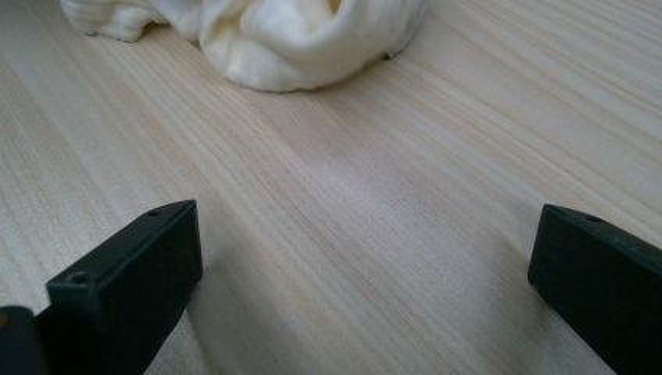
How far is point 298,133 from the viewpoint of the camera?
11.9cm

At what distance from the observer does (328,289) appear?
3.71 inches

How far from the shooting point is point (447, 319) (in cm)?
9.1

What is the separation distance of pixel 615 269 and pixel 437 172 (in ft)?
0.185

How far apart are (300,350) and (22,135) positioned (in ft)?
0.403

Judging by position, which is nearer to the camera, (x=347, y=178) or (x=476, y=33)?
(x=347, y=178)

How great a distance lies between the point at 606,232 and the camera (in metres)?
0.066

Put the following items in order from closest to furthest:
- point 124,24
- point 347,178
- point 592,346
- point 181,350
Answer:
point 592,346 < point 181,350 < point 347,178 < point 124,24

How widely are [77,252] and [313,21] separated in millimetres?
99

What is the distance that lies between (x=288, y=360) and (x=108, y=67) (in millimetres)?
130

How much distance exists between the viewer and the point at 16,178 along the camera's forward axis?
0.367ft

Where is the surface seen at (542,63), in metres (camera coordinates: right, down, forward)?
(0.084, -0.049, 0.133)

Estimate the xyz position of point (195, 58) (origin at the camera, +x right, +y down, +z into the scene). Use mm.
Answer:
(-54, -52, 136)

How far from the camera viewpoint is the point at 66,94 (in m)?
0.128

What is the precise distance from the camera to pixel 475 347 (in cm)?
8.7

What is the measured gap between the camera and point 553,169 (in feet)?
0.365

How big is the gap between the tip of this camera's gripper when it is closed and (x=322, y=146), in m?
0.024

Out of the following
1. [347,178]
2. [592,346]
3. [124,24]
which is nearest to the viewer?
[592,346]

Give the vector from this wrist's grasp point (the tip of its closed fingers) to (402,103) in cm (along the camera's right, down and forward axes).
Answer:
(1.7, -3.7, 1.2)

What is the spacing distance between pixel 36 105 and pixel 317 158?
108 millimetres

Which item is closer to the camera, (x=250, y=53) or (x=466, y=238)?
(x=466, y=238)

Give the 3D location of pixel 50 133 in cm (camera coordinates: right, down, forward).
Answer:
(-10.0, -1.9, 12.0)

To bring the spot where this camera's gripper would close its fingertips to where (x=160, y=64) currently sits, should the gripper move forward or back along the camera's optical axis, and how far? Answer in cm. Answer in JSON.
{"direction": "forward", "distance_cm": 2.2}

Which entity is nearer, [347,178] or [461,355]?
[461,355]

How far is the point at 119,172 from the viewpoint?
0.368ft

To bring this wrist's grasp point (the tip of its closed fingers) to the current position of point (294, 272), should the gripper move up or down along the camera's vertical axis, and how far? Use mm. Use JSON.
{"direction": "down", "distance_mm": 18}

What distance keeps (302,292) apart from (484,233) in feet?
0.186
